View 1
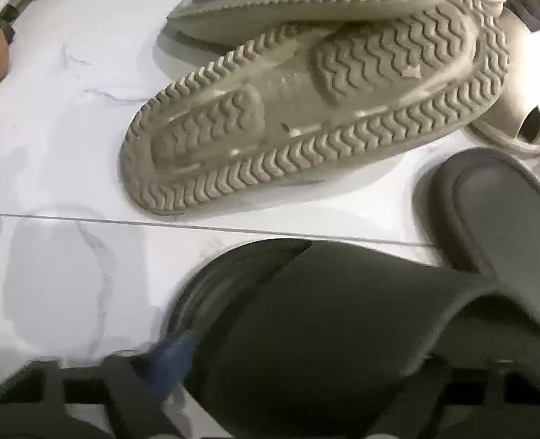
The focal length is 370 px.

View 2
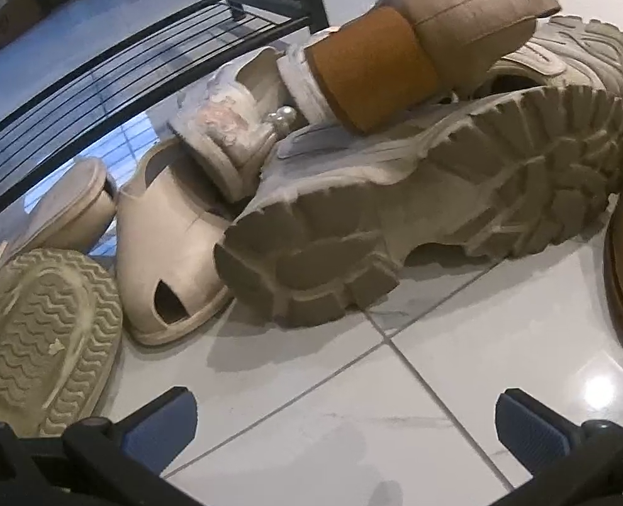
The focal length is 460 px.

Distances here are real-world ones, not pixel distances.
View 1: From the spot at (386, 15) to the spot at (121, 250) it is 21.2 cm.
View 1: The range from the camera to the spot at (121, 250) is 22.9 cm.
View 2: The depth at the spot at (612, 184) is 25.4 cm.
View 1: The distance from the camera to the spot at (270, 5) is 20.4 cm.
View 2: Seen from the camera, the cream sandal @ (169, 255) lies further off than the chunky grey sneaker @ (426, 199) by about 5.5 cm.
